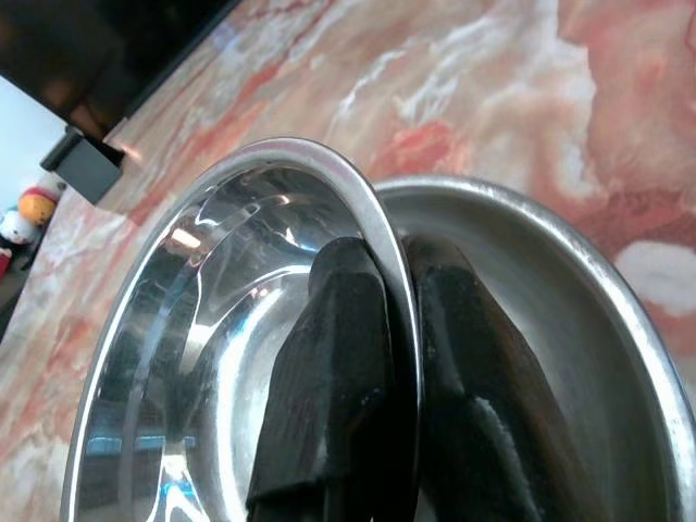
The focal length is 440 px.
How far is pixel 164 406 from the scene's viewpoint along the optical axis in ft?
0.556

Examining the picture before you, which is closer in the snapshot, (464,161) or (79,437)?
(79,437)

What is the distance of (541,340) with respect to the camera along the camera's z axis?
128mm

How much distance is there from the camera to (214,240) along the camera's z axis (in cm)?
16.5

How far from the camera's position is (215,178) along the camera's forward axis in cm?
14.6

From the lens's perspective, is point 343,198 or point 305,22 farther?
point 305,22

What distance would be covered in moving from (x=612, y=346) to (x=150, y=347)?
0.517ft

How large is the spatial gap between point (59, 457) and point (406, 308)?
13.58 inches

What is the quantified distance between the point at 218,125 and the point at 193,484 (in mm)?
394

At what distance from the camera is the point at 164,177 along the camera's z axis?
1.645 ft

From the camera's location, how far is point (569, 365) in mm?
118

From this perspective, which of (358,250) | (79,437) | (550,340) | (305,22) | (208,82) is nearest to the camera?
(358,250)

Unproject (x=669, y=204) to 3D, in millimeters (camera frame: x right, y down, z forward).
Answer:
(103, -16, 138)

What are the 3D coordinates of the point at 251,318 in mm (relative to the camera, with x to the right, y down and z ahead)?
(-36, 24, 168)

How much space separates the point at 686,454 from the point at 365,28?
35.3 cm

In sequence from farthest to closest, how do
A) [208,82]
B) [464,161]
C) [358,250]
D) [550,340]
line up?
[208,82], [464,161], [550,340], [358,250]

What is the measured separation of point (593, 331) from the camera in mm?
112

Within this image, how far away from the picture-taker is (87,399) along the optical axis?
0.161 metres

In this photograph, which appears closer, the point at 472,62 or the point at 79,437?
the point at 79,437

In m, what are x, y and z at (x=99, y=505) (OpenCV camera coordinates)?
(-0.085, 0.086, 0.150)

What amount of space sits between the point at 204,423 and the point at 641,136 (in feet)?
0.633

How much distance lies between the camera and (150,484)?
15.8 centimetres

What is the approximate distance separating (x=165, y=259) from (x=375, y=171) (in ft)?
0.413
